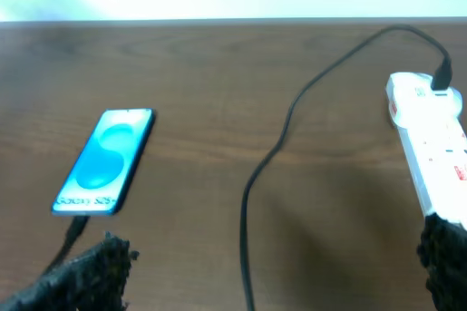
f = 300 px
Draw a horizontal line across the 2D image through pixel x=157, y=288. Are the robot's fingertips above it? yes
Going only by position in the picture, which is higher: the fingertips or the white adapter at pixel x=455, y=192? the white adapter at pixel x=455, y=192
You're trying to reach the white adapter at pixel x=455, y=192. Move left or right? right
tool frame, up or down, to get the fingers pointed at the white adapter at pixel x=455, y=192 down
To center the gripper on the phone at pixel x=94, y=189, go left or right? left
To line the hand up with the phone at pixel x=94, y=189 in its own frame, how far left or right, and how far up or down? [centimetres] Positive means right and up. (-18.5, -10.6)
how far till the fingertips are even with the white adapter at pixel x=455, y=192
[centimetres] 16.1
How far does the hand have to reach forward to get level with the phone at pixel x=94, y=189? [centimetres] 20.0
